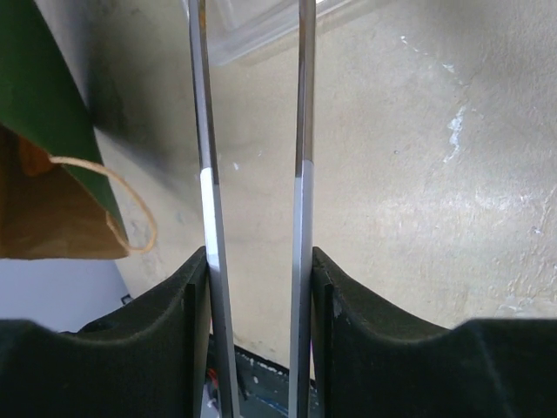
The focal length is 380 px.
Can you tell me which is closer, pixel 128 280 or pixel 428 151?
pixel 428 151

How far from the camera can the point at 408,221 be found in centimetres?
23.2

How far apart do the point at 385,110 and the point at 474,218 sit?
7.5cm

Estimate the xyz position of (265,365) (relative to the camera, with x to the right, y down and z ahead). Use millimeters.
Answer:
(-16, 186, 443)

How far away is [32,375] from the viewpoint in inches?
1.35

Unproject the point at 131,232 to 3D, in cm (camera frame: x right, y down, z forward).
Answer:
(-23.2, 3.8, 58.5)

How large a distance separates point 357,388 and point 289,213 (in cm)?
24.2

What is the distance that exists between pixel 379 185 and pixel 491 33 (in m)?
0.098

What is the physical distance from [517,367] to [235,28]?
0.277m

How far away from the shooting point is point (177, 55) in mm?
325

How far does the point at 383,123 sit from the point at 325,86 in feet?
0.146

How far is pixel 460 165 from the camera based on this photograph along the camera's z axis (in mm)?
197

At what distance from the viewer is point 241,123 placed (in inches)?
11.87

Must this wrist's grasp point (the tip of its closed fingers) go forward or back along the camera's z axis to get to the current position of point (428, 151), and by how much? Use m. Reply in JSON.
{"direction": "forward", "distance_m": 0.056}

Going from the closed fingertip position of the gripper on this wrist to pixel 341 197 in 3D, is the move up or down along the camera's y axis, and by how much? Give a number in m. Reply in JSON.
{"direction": "up", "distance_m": 0.026}

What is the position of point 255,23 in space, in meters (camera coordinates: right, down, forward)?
(-0.016, -0.124, 0.251)

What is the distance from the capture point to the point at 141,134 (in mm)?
430

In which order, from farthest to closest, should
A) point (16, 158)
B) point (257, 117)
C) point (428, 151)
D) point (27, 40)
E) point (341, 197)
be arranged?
1. point (16, 158)
2. point (27, 40)
3. point (257, 117)
4. point (341, 197)
5. point (428, 151)

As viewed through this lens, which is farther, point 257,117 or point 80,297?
point 80,297

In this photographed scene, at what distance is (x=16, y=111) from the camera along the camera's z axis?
26.5cm

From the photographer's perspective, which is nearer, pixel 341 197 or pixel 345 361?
pixel 345 361

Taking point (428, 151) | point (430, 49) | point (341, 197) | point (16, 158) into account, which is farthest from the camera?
point (16, 158)

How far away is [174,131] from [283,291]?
19.2 centimetres

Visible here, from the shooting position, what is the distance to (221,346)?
0.118 metres

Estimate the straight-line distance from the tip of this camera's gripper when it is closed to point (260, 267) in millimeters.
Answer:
222

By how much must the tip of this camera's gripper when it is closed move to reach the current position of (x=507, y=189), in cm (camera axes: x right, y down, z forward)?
(11.9, -2.7, 3.7)

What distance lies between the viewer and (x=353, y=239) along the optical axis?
26.8cm
